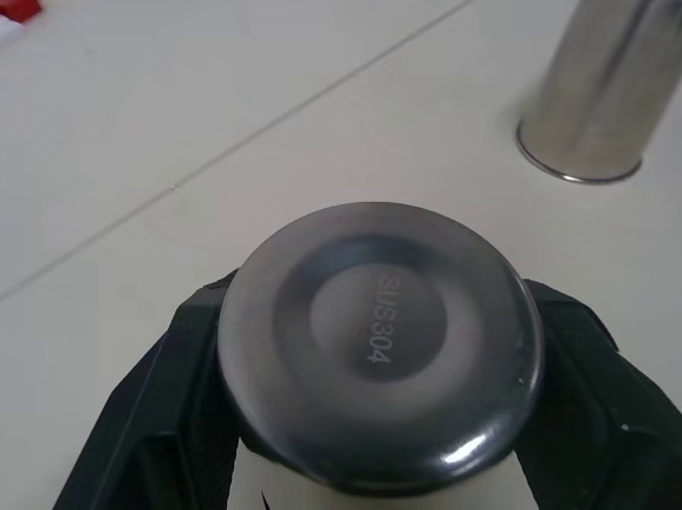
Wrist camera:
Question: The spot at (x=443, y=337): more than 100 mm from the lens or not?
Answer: no

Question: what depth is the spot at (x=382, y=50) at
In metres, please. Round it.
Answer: 0.29 m

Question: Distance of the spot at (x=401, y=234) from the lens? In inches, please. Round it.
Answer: 3 in

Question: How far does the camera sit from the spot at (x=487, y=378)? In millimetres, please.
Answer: 64 mm

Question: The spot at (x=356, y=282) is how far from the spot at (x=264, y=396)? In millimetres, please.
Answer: 22 mm

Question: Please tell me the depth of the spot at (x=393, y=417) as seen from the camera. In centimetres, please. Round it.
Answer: 6 cm

